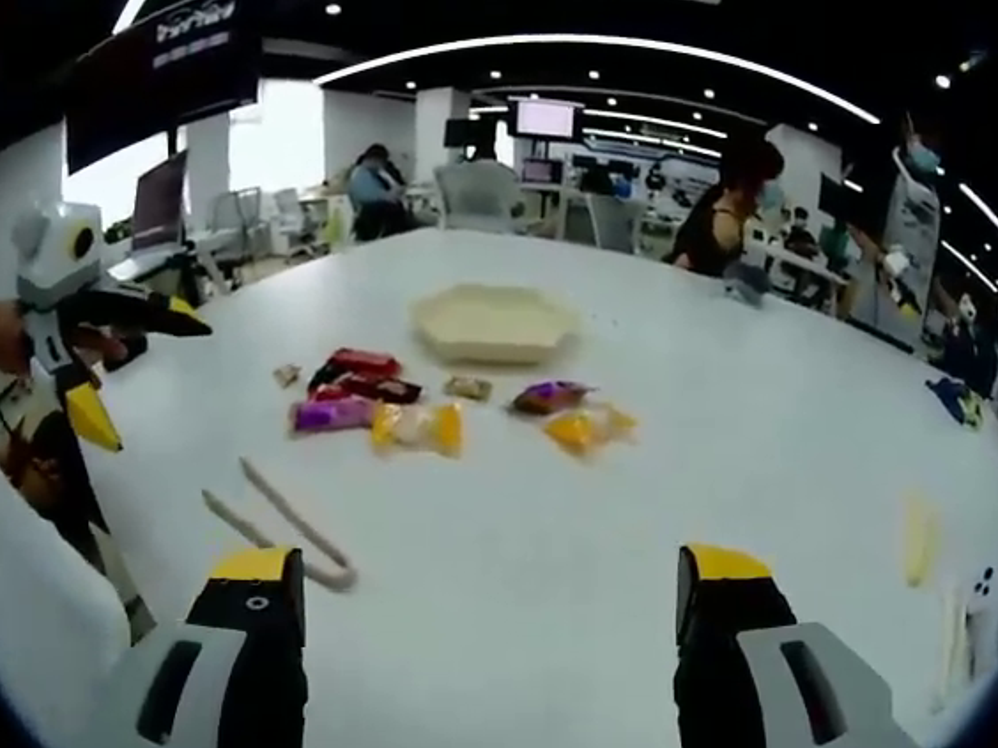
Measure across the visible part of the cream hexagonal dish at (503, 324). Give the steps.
Actual size ≈ 21.0 cm
Edges: (412, 320), (576, 328)
Size in the image = √((576 - 412)² + (328 - 320)²) = 164 px
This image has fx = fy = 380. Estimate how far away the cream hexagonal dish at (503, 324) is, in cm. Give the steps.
Distance from the camera = focal length · actual size / size in the image = 380 · 21.0 / 164 = 48.7 cm
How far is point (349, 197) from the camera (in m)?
2.454
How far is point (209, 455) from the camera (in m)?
0.257
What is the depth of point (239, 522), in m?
0.205
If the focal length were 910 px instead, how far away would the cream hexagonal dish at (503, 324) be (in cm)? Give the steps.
Distance from the camera = focal length · actual size / size in the image = 910 · 21.0 / 164 = 116.5 cm
